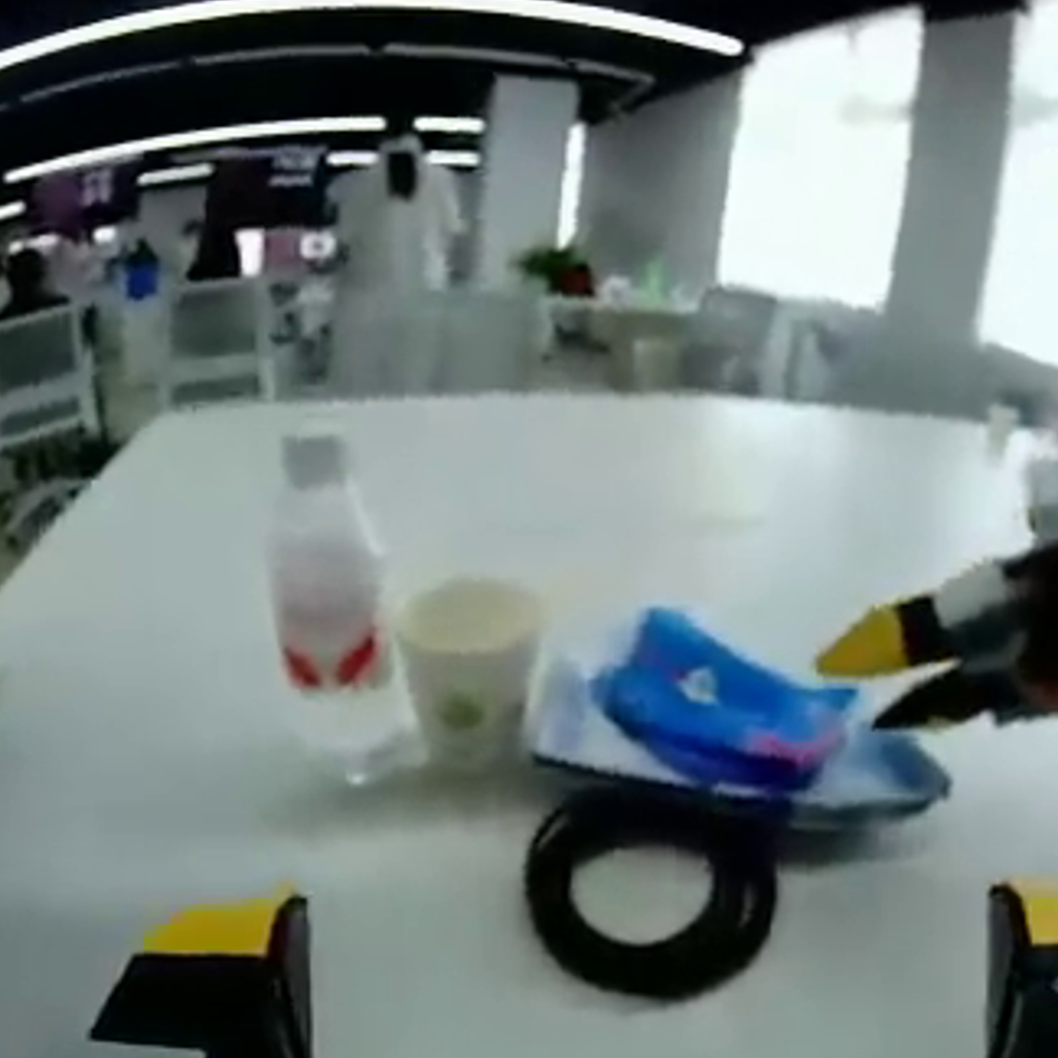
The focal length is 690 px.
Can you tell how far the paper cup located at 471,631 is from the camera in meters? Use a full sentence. Looking through the camera, the paper cup located at 471,631 is about 0.33 m away.
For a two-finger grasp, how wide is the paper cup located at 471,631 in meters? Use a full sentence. For the paper cup located at 471,631, the width is 0.06 m.
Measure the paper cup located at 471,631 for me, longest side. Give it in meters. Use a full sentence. The estimate for the length of the paper cup located at 471,631 is 0.09 m.
